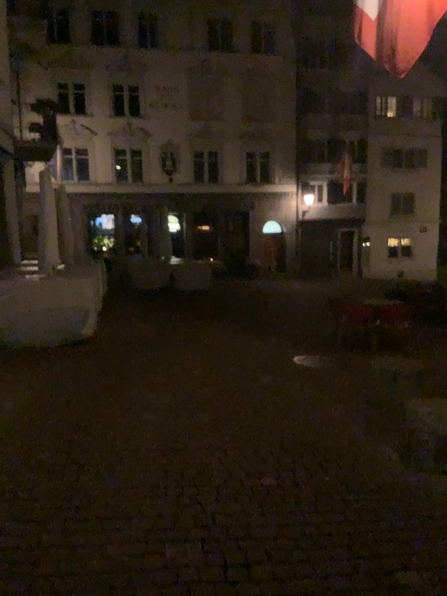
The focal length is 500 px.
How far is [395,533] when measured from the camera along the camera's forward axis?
8.54 ft

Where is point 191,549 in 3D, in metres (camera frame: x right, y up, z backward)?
(-0.15, -1.24, -2.41)

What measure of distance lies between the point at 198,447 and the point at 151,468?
466mm

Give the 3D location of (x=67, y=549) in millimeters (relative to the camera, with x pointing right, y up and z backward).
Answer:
(-743, -1236, -2395)

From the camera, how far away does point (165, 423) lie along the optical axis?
13.3ft

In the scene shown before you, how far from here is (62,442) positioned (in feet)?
11.8

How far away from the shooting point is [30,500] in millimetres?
2814

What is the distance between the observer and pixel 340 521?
2705mm

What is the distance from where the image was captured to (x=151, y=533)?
2533 millimetres

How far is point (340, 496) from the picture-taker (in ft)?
9.77

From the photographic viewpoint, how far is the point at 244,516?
8.88 feet

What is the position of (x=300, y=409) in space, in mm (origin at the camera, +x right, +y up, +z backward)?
(704, -1071, -4527)

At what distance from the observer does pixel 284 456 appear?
3.52m

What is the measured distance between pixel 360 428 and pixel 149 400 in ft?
6.19
